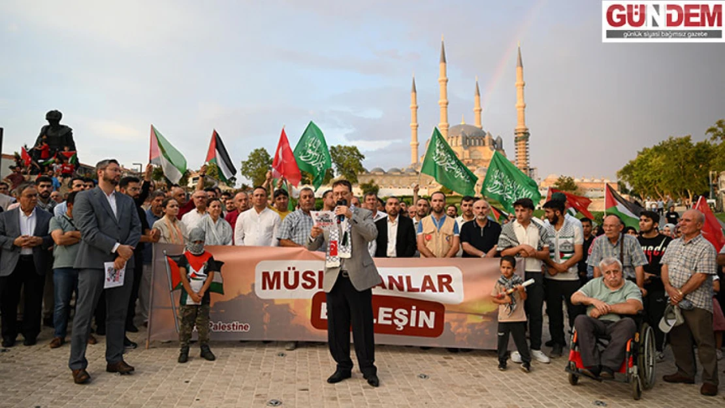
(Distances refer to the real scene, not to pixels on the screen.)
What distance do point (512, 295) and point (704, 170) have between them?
232 feet

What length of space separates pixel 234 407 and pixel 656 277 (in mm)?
5577

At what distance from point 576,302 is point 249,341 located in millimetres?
4303

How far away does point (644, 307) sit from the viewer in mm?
7133

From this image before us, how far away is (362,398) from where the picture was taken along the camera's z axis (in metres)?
5.02

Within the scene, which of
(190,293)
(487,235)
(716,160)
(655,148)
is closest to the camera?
(190,293)

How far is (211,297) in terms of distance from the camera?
699 centimetres

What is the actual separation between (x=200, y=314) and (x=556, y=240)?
185 inches

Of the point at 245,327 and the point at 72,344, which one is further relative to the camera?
the point at 245,327

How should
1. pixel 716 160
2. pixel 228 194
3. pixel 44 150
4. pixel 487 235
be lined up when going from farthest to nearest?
pixel 716 160
pixel 44 150
pixel 228 194
pixel 487 235

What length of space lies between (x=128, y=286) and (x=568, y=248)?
5455 mm

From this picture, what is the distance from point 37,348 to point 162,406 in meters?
3.00

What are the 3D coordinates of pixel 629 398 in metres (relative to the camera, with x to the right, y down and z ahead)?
(2.69, 1.96, 5.26)

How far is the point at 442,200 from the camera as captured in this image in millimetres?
7531

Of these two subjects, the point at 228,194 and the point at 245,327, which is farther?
the point at 228,194

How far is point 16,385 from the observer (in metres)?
5.17

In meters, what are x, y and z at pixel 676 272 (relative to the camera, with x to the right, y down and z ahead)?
(3.49, 0.76, 5.79)

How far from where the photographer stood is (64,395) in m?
4.89

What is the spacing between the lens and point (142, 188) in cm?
751

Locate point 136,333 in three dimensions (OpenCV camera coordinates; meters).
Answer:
(-3.30, 1.89, 7.61)

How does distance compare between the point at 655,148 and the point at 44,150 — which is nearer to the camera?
the point at 44,150

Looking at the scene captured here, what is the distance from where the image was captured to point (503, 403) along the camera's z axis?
4957 mm

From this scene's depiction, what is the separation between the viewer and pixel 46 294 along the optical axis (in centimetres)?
783
